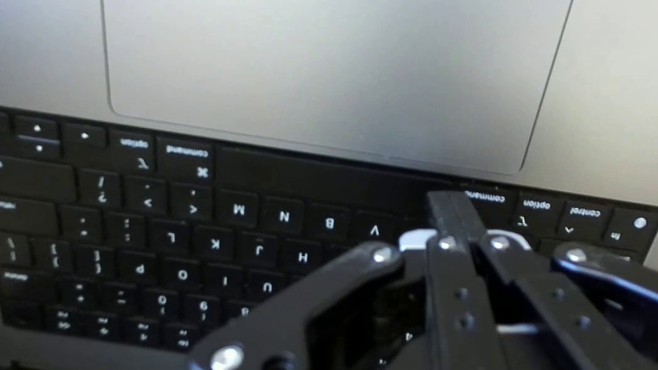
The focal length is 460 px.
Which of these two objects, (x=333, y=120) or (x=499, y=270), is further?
(x=333, y=120)

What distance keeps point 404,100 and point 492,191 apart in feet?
0.169

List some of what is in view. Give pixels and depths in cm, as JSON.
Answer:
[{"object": "laptop keyboard", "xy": [215, 243], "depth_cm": 20.5}, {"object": "command key", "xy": [489, 209], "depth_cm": 18.4}, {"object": "space bar", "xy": [319, 173], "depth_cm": 18.6}, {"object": "trackpad", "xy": [332, 51], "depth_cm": 16.5}]

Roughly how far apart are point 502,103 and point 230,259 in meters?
0.131

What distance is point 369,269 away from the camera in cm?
11.4

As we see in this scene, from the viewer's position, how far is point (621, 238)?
182mm

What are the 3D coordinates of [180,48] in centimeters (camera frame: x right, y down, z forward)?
(-5.3, -5.0, 17.1)

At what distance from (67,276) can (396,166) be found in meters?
0.159

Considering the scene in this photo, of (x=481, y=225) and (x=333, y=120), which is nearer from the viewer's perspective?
(x=481, y=225)

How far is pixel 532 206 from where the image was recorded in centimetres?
18.1

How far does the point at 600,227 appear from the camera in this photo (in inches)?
7.13

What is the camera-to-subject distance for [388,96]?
169mm

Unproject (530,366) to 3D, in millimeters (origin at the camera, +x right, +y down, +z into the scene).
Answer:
(37, 34, 84)

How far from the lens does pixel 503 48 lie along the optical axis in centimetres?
15.7

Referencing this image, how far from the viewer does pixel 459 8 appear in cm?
15.4

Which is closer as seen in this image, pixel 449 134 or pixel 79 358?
pixel 449 134

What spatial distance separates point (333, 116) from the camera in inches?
6.90

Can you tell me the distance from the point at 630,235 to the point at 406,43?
12.0 centimetres
